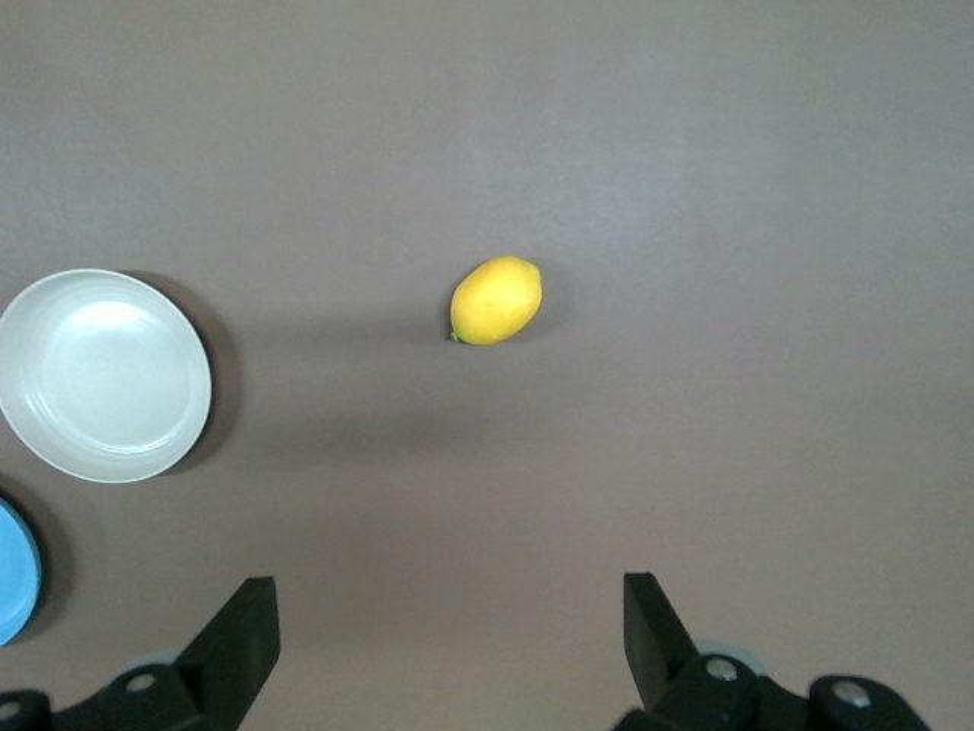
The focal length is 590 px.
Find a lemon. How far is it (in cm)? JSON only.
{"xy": [496, 302], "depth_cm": 47.4}
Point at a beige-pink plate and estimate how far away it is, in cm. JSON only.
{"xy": [104, 375], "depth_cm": 55.2}
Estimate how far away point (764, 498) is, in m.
0.573
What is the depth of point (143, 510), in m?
0.586
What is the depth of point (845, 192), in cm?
51.8
